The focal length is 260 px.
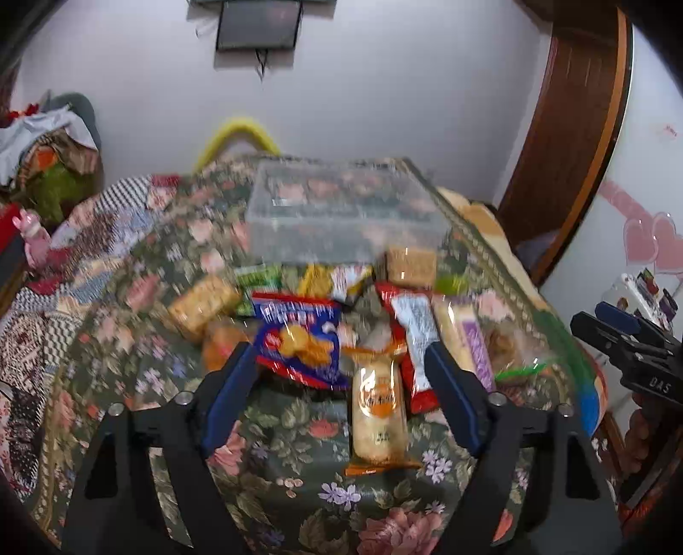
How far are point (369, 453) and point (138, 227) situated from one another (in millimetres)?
863

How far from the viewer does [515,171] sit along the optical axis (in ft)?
5.708

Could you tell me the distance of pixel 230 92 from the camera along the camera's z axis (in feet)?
3.308

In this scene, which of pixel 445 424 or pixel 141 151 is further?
pixel 141 151

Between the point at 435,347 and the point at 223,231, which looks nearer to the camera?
the point at 435,347

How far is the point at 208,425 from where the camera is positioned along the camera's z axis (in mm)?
61

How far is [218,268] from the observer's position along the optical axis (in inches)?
11.93

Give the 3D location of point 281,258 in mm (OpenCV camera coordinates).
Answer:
(-74, -21, 311)

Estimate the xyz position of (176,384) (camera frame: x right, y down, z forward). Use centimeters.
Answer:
(-15.2, 9.9, 19.1)

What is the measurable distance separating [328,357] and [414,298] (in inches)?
3.87

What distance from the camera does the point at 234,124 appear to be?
1.124m

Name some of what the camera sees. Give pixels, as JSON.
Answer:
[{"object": "clear plastic box", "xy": [345, 213]}, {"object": "wall screen", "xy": [258, 23]}]

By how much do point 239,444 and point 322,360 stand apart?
0.095 m

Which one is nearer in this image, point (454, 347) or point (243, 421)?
point (243, 421)

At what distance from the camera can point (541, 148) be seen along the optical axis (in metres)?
1.428

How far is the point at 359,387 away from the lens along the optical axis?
0.174m

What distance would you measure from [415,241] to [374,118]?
134.3 centimetres

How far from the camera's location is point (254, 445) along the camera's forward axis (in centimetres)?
15.9
